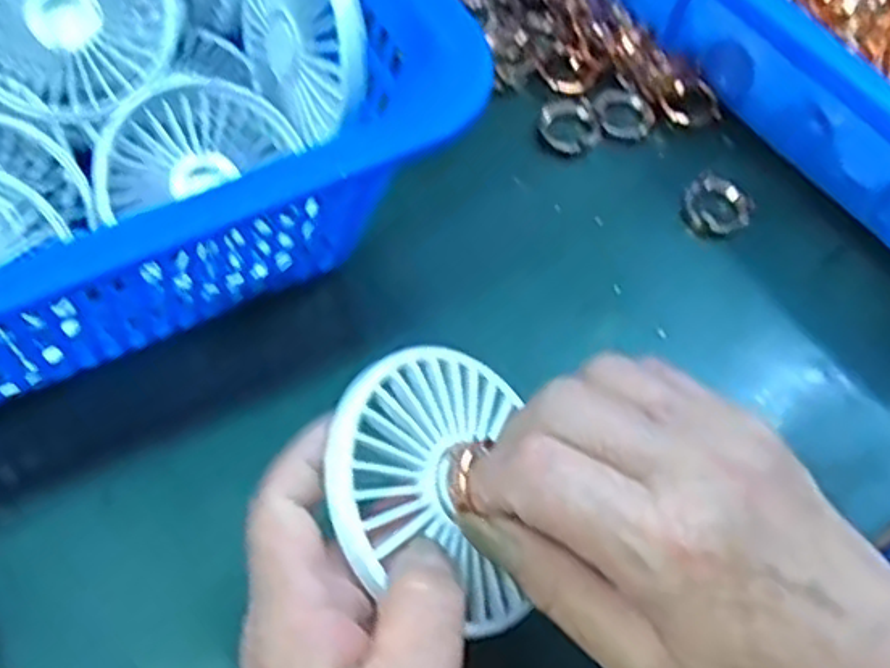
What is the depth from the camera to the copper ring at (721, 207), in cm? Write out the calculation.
Edges: (681, 206), (753, 207)
True span across the view ≈ 3.2 cm
Apparent span = √((753 − 681)² + (207 − 206)²) = 72 px
Focal length ≈ 900 px
Depth = focal length × true span / apparent span = 900 × 3.2 / 72 = 40.0 cm
